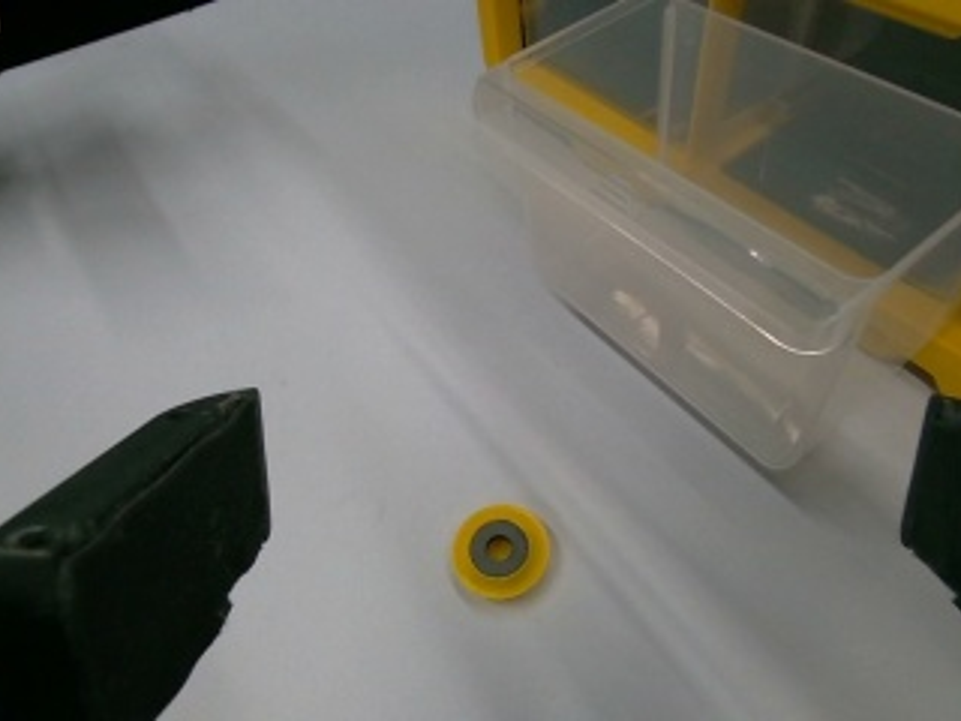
Give the depth of the yellow disc relative to the camera.
Answer:
20.3 cm
Confirm or deny: the yellow disc is wider than 7 cm. Answer yes or no.
Answer:
no
